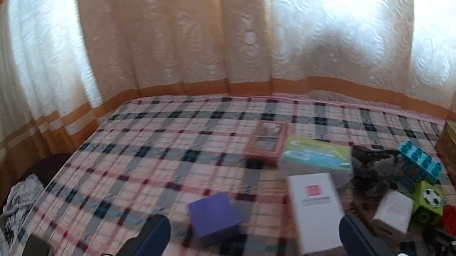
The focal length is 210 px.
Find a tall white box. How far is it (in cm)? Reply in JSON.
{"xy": [314, 215], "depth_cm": 15.5}
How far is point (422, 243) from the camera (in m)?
0.14
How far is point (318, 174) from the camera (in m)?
0.19
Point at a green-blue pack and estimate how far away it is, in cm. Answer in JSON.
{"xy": [316, 155], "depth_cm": 21.0}
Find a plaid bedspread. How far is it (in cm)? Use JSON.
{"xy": [200, 143], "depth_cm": 28.1}
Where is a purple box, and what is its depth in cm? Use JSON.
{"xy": [215, 219], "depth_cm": 16.7}
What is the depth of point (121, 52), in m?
0.35
